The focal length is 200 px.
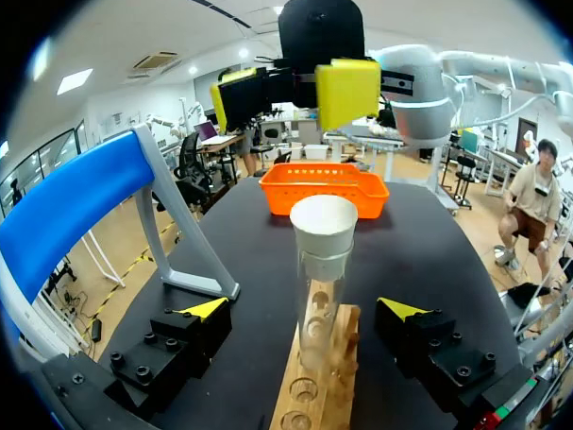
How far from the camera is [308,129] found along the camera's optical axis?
3521mm

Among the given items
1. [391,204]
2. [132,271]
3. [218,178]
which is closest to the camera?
[391,204]

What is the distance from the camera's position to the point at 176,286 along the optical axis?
1.026ft

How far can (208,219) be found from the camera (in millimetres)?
505

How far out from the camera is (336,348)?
19.1 centimetres

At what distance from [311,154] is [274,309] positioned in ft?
11.591

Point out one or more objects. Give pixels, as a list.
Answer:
- white stopper (322, 229)
- tube (312, 314)

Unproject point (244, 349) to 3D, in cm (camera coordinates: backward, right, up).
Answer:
(-21.4, -5.7, -17.2)

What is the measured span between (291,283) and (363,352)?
155mm

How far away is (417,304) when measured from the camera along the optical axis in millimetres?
233

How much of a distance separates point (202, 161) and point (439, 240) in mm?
2026

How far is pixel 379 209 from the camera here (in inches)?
16.59

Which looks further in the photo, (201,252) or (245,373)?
(201,252)

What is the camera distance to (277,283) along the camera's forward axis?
1.014 ft

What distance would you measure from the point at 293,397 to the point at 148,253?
2097 millimetres

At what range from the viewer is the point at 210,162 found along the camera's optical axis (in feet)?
9.608

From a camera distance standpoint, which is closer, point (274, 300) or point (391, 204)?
point (274, 300)

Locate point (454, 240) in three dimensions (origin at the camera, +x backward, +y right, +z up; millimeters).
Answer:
(-339, 385, -52)
